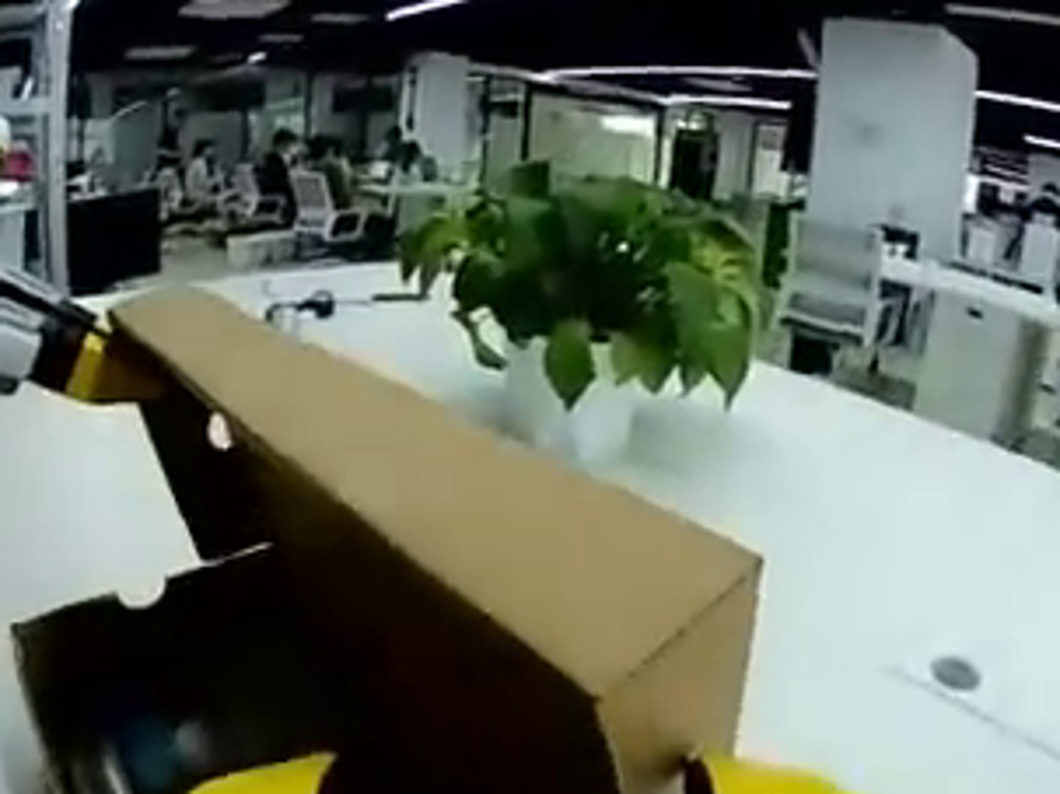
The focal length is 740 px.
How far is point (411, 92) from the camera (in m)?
5.702
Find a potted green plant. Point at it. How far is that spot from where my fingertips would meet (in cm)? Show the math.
Where the fingertips would meet: pixel (572, 742), depth ~ 12.8 cm
Potted green plant: pixel (596, 288), depth ~ 64.9 cm
Forward = object depth - fingertip depth = 64.9 - 12.8 = 52.1 cm
Right of the fingertips ~ 6.5 cm
Down from the fingertips ~ -19.3 cm
Total distance = sqrt(forward**2 + right**2 + down**2) = sqrt(52.1**2 + 6.5**2 + (-19.3)**2) = 55.9 cm
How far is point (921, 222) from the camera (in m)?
4.721
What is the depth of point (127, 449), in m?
0.715
